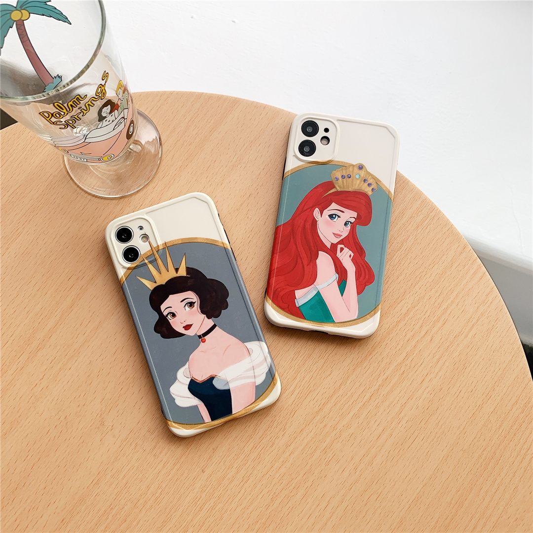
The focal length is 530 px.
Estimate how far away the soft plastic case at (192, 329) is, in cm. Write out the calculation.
Edge pixels: (154, 206), (229, 420)
Physical size ≈ 15.2 cm
Size in pixels = sqrt((229 - 154)^2 + (420 - 206)^2) = 227 px
Depth = focal length * physical size / size in pixels = 530 * 15.2 / 227 = 35.5 cm
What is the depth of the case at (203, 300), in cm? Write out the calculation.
Edge pixels: (149, 206), (229, 421)
Physical size ≈ 15.4 cm
Size in pixels = sqrt((229 - 149)^2 + (421 - 206)^2) = 229 px
Depth = focal length * physical size / size in pixels = 530 * 15.4 / 229 = 35.6 cm
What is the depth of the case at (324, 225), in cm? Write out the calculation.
Edge pixels: (348, 118), (318, 330)
Physical size ≈ 14.9 cm
Size in pixels = sqrt((348 - 318)^2 + (330 - 118)^2) = 214 px
Depth = focal length * physical size / size in pixels = 530 * 14.9 / 214 = 36.9 cm
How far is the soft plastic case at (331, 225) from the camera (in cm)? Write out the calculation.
Edge pixels: (350, 118), (319, 331)
Physical size ≈ 14.9 cm
Size in pixels = sqrt((350 - 319)^2 + (331 - 118)^2) = 215 px
Depth = focal length * physical size / size in pixels = 530 * 14.9 / 215 = 36.7 cm
